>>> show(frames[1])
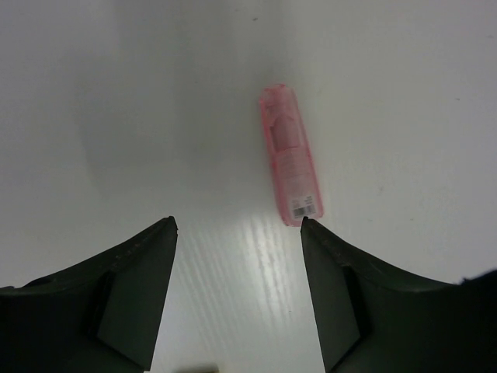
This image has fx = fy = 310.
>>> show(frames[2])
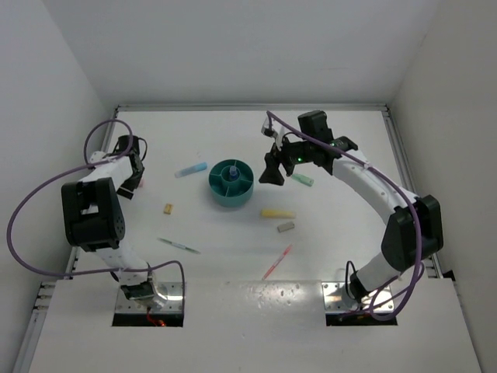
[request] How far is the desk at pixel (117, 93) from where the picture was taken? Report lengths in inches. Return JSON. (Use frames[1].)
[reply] {"result_in": 6.7}
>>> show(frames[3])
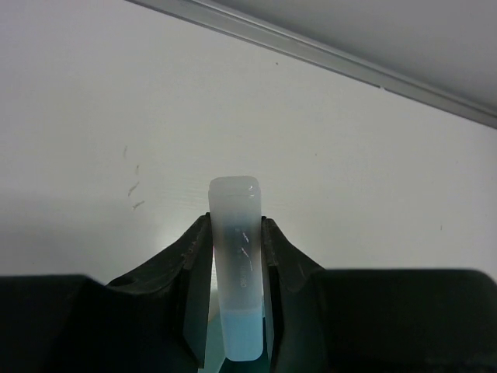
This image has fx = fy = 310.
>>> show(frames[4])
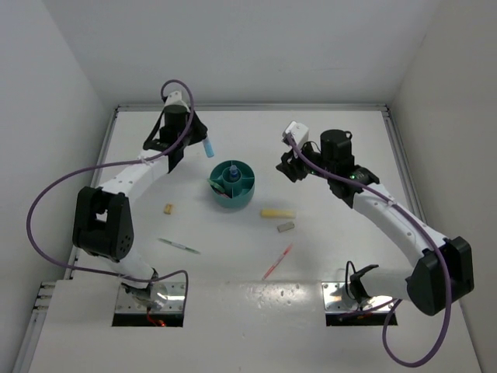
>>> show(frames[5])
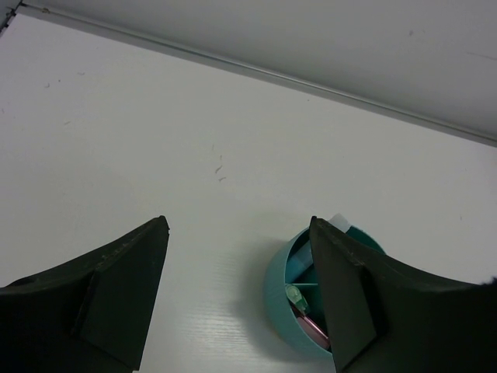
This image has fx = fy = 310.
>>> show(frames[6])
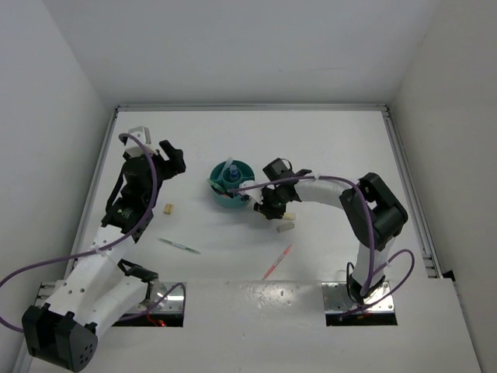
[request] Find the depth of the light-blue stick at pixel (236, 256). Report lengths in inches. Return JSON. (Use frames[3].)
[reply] {"result_in": 6.0}
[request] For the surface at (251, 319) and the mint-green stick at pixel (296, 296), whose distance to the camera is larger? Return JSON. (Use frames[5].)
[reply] {"result": "surface at (251, 319)"}
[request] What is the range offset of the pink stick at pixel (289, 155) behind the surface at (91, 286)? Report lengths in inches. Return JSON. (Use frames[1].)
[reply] {"result_in": 4.2}
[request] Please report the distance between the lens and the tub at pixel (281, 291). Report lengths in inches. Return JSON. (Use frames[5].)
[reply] {"result_in": 12.4}
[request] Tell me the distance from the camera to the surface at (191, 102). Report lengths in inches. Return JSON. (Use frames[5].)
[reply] {"result_in": 19.9}
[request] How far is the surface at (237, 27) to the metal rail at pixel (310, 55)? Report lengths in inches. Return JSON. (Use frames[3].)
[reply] {"result_in": 4.6}
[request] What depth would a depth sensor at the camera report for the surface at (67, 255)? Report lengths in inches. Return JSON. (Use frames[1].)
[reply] {"result_in": 7.4}
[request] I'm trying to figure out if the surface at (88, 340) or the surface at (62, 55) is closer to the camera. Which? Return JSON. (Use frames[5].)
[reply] {"result": "surface at (88, 340)"}
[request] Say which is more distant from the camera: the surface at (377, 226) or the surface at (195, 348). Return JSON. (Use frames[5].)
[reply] {"result": "surface at (377, 226)"}
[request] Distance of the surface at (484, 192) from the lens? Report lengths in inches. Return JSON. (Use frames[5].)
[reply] {"result_in": 24.7}
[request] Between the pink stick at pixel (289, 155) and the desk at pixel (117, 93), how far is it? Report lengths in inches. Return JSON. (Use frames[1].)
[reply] {"result_in": 4.1}
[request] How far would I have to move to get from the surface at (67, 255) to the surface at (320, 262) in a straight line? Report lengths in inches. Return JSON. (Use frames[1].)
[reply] {"result_in": 6.4}
